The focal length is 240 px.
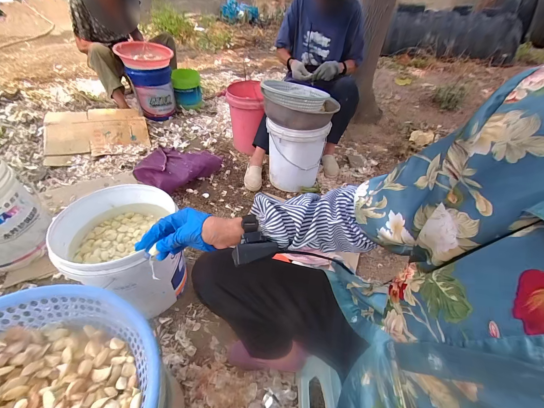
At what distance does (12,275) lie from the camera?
2.906 feet

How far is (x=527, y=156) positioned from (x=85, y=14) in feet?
8.041

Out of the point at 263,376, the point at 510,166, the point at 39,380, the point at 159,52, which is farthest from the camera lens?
the point at 159,52

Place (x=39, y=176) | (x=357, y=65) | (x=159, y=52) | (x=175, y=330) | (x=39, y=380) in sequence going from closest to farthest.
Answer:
(x=39, y=380) < (x=175, y=330) < (x=39, y=176) < (x=357, y=65) < (x=159, y=52)

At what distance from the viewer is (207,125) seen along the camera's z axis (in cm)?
189.9

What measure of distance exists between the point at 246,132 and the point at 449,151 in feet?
4.619

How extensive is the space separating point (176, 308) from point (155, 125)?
1499mm

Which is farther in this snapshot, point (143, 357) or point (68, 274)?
point (68, 274)

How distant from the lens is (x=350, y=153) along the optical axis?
1.715 meters

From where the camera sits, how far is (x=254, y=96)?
4.478 feet

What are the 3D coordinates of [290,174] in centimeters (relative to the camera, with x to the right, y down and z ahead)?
(9.4, -15.4, 126.1)

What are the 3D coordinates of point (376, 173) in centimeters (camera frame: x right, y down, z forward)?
(66.1, -19.1, 153.2)

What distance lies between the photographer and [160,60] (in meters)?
1.767

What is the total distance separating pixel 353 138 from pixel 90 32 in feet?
6.790

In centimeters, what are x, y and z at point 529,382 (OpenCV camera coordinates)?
(15.4, 10.7, 14.4)

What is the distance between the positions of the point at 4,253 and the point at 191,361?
0.785m

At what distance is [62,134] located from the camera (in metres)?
1.499

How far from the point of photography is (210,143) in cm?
167.1

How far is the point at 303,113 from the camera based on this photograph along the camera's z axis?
101.7cm

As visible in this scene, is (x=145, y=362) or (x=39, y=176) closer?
(x=145, y=362)

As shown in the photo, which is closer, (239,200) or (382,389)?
(382,389)

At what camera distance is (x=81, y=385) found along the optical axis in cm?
38.4

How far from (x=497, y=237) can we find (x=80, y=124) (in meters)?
2.054
